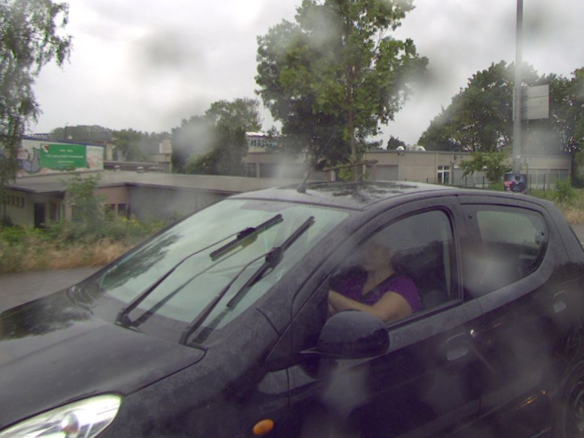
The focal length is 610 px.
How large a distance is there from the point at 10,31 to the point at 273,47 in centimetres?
2338

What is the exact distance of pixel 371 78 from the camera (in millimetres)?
12259

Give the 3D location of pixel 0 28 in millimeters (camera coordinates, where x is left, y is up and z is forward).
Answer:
(14337, 9106, 30468)

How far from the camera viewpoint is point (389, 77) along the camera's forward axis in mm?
11322

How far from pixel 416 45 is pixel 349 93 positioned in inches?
73.0

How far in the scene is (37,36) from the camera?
107ft

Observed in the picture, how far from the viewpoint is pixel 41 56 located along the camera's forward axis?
32934 millimetres

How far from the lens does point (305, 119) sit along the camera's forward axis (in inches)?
1594

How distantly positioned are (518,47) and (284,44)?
6010 mm

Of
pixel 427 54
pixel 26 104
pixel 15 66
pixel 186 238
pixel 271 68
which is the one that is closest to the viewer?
pixel 186 238

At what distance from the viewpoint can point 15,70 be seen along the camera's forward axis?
99.2ft

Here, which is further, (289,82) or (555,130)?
(555,130)

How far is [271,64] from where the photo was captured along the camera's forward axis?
4304 cm

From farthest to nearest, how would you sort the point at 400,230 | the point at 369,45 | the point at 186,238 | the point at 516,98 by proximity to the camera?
the point at 516,98
the point at 369,45
the point at 400,230
the point at 186,238

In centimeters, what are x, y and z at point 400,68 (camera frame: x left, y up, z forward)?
(-207, 276, 1145)

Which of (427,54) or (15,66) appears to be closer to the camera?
(427,54)

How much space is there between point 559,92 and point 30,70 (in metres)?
63.5

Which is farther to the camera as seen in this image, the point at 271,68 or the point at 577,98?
the point at 577,98

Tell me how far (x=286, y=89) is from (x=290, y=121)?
29359 millimetres

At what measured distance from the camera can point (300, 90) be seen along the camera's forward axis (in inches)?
481

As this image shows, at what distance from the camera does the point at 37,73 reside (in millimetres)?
32547

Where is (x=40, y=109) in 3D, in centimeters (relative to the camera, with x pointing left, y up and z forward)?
(1355, 575, 3354)

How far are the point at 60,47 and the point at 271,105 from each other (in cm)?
1510
